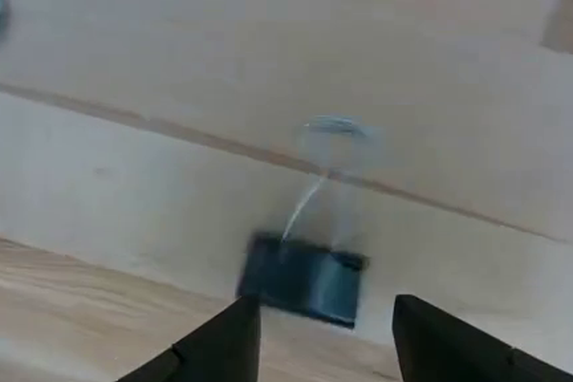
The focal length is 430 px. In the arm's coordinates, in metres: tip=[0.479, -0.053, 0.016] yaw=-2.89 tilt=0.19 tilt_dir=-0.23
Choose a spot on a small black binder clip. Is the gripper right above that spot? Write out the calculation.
Small black binder clip: pixel (301, 280)
Going straight down, the gripper lands at: (333, 302)
Offset right in the picture ≈ -0.009 m
Offset up in the picture ≈ 0.005 m
Picture right, in the arm's axes = (cos(yaw), sin(yaw)) = (cos(-2.89), sin(-2.89)) = (-0.969, -0.249)
Picture up, in the arm's axes = (-sin(yaw), cos(yaw)) = (0.249, -0.969)
Move = offset right · picture right + offset up · picture up = -0.009 · (-0.969, -0.249) + 0.005 · (0.249, -0.969) = (0.010, -0.003) m
New position = tip + move = (0.479, -0.053) + (0.010, -0.003) = (0.489, -0.056) m
Length of the move = √(0.010² + (-0.003)²) = 0.010 m
Lined up (within 0.02 m)? 0.010 < 0.02, so yes
